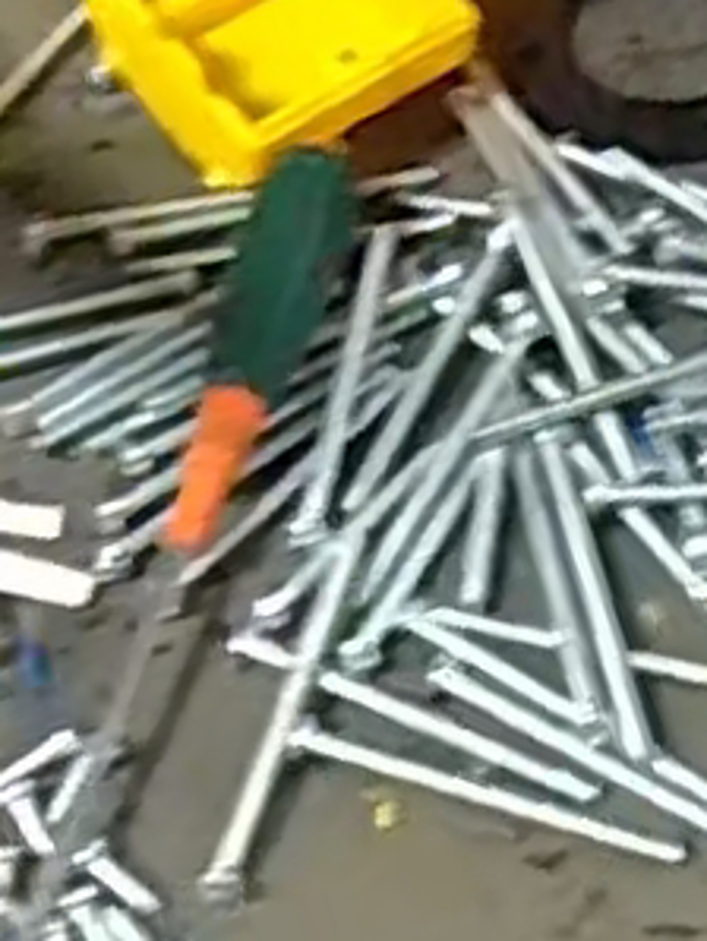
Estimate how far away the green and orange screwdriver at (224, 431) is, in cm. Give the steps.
Opposite edges: (324, 148), (72, 817)
Physical size across the line of sight ≈ 10.8 cm
Size in pixels = √((324 − 72)² + (817 − 148)²) = 715 px
Focal length ≈ 2030 px
Depth = focal length × physical size ÷ size in pixels = 2030 × 10.8 ÷ 715 = 30.7 cm
